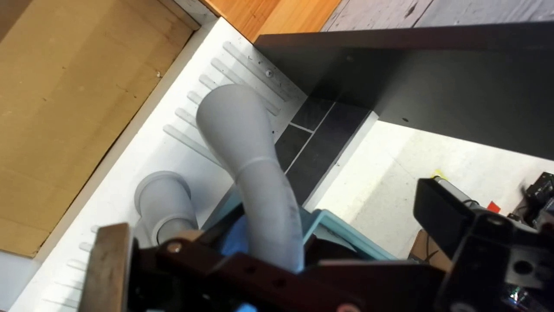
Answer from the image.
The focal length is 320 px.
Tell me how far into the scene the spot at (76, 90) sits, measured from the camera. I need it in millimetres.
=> approx. 328mm
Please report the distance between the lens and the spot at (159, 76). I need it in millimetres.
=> approx. 360mm
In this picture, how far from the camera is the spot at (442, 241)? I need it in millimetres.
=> approx. 136mm
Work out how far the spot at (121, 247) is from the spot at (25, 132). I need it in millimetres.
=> approx. 314mm
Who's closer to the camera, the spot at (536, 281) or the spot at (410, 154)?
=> the spot at (536, 281)
